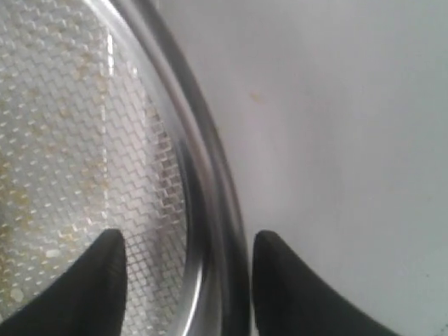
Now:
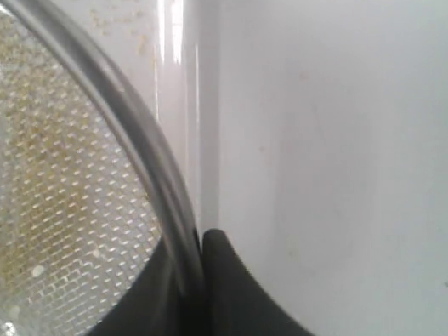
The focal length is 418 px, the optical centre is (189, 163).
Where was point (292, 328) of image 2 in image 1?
on the gripper
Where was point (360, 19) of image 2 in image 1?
[310, 11]
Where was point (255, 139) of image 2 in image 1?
hidden
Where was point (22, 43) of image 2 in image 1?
out of view
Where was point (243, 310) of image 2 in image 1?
on the gripper
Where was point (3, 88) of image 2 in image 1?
out of view
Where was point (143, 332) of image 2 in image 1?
on the gripper
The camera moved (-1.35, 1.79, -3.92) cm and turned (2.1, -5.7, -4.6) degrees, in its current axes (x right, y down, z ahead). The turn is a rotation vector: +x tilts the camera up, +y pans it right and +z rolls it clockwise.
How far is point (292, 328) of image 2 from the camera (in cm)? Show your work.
Match in image 1: it moves with the camera, so can't triangulate
Depth ≈ 7.5 cm
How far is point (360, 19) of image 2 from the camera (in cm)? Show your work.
Match in image 1: (310, 11)
Lens distortion: small
With the camera's turn undone = (310, 11) rotated by (-2.1, 5.7, 4.6) degrees = (366, 35)
Disparity in y = 35 - 19 = 16 px
Pixels from centre = 35 - 163 = -128 px
Depth = (focal length × move down - pixels from centre × move ahead) / disparity = (418 × 1.79 - (-128) × (-3.92)) / 16 = (748.22 - 501.76) / 16 = 246.46 / 16 = 15.4 cm
